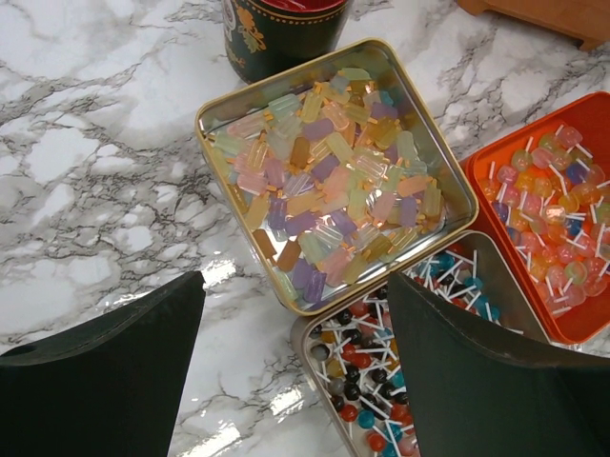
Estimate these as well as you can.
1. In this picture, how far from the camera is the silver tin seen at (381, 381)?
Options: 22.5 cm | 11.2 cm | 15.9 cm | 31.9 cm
31.9 cm
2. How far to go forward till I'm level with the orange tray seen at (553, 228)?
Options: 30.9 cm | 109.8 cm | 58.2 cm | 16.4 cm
16.4 cm
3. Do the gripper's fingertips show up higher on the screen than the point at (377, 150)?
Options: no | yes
no
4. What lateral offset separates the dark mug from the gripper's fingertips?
left: 1.6 cm
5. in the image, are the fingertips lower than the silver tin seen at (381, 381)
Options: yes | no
no
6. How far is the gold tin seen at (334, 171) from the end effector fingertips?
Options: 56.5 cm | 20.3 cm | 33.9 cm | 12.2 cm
20.3 cm
